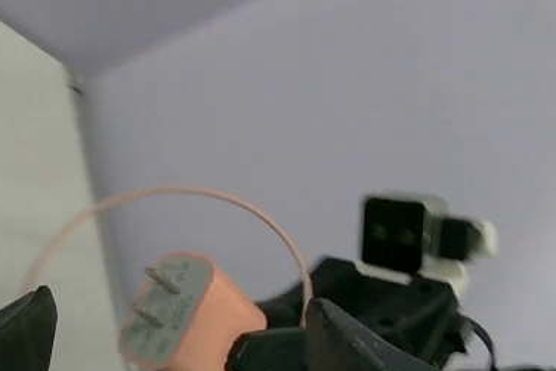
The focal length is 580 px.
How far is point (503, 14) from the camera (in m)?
0.721
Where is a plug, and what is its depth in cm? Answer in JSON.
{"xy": [190, 315], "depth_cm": 19.5}
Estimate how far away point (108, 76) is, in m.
0.942
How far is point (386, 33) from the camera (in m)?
0.775
